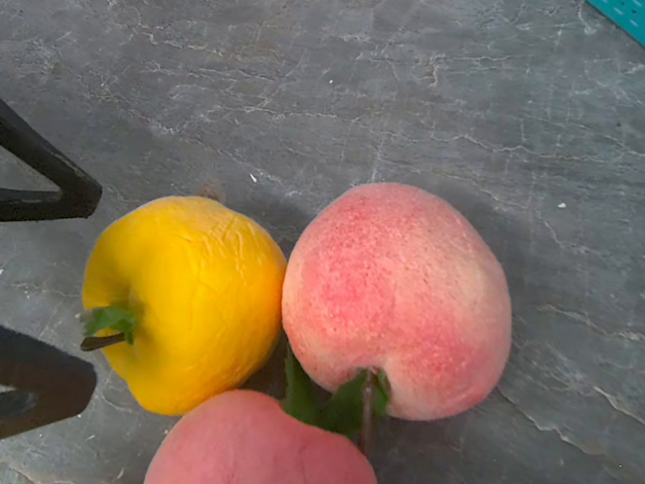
What's the actual width across the pink-red toy peach at x=394, y=291? (Unit: m)
=> 0.07 m
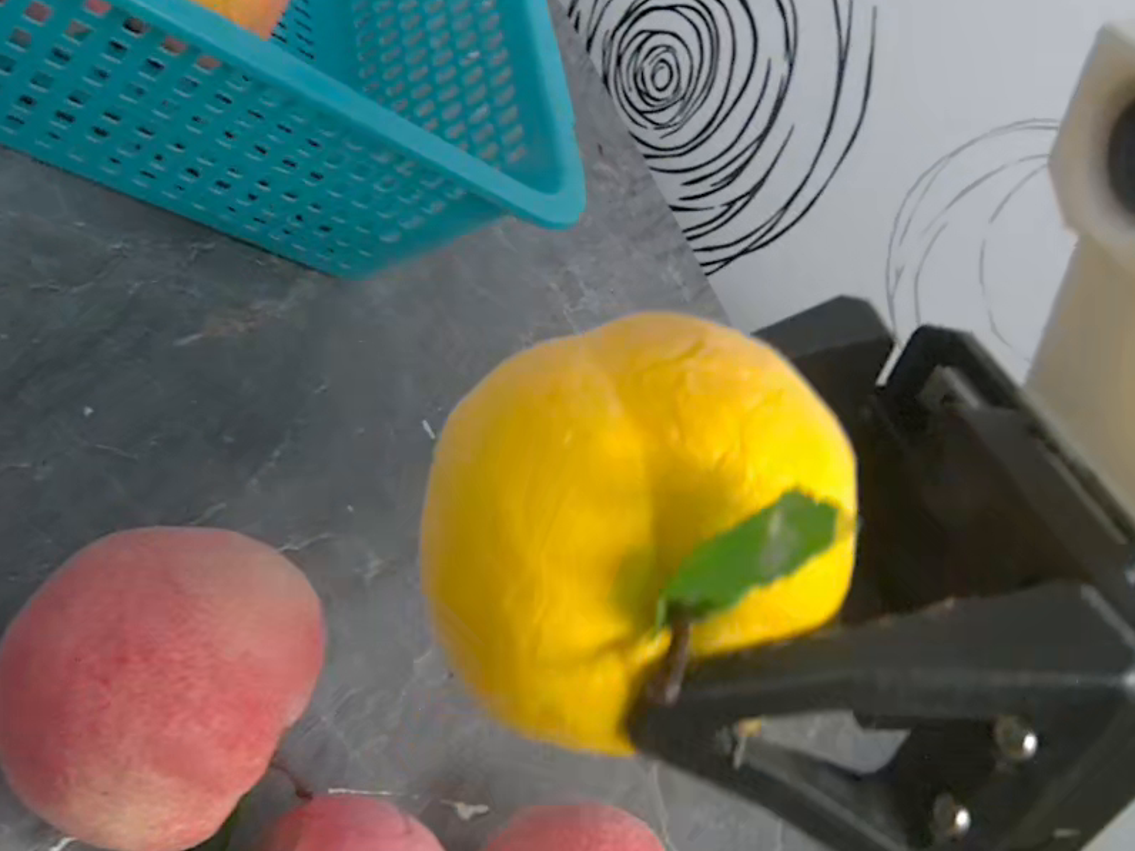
What's the actual width across the fruit at x=156, y=669? (Unit: m)
=> 0.07 m
